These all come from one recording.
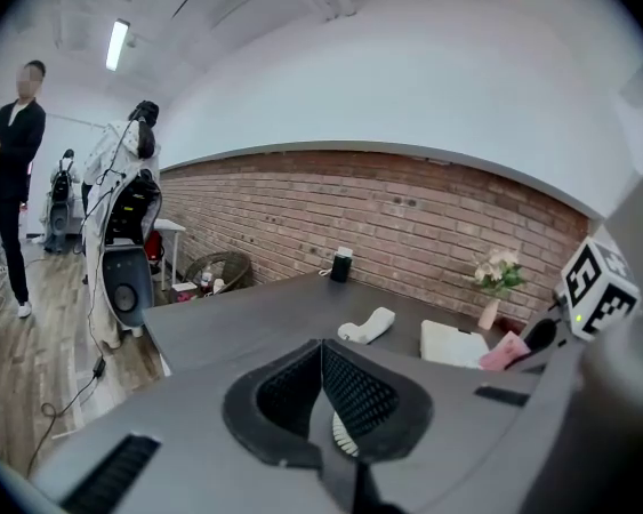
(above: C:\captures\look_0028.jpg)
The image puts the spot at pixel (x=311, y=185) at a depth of 97.6 centimeters.
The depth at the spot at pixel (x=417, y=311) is 60.7 centimeters.
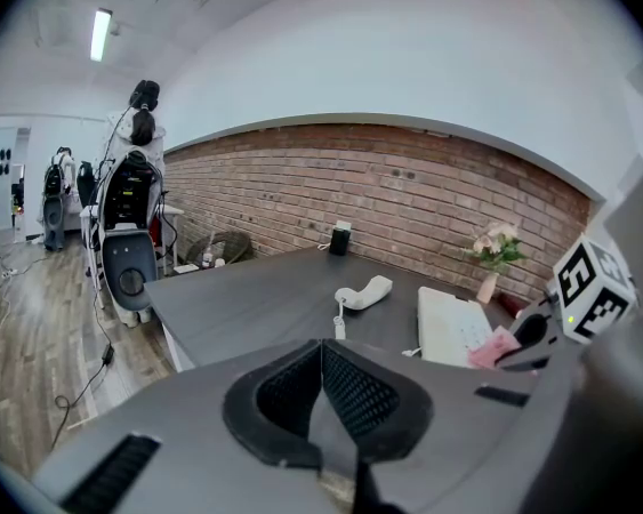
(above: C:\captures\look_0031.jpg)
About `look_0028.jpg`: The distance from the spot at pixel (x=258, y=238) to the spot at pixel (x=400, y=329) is 103.8 centimeters.
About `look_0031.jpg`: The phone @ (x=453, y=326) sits 26.1 centimeters from the camera.
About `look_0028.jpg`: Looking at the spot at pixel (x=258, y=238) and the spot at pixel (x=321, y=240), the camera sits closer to the spot at pixel (x=321, y=240).
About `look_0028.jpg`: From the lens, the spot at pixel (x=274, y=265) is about 110.4 centimeters away.
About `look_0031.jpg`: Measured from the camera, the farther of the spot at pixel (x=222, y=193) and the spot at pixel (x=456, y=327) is the spot at pixel (x=222, y=193).
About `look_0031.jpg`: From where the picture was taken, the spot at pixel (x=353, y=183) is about 83.6 centimeters away.
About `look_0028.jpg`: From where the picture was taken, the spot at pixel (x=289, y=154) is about 103.7 centimeters away.
